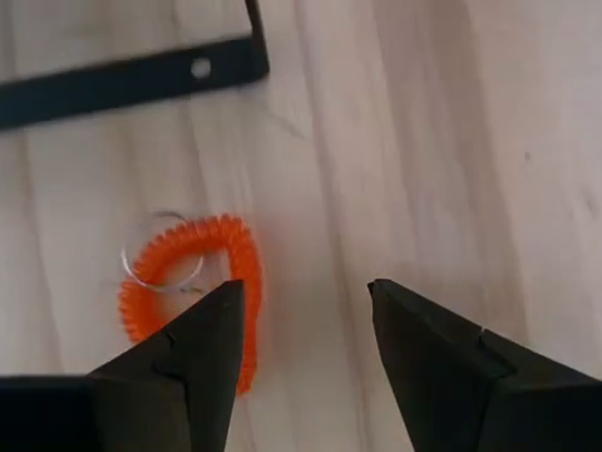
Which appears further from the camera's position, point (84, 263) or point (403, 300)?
point (84, 263)

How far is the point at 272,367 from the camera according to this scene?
0.126 m

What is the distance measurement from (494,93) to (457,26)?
2.4cm

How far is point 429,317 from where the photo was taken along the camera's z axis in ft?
0.270

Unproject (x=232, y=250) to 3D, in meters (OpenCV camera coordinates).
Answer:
(-0.021, 0.007, 0.122)

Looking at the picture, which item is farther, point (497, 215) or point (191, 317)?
point (497, 215)

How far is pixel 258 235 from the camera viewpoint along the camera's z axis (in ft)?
0.420

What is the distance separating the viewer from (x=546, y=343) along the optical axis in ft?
0.409

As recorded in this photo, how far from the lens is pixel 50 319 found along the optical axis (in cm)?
12.8

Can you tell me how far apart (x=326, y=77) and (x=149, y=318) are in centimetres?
9.4

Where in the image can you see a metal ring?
(166, 261)

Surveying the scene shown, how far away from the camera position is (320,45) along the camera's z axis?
0.426 feet

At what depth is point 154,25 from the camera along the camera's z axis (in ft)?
0.430

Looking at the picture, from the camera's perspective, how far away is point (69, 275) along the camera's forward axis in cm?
12.9

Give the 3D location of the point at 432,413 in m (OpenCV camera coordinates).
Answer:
(0.024, 0.035, 0.077)

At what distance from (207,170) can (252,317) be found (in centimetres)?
4.9
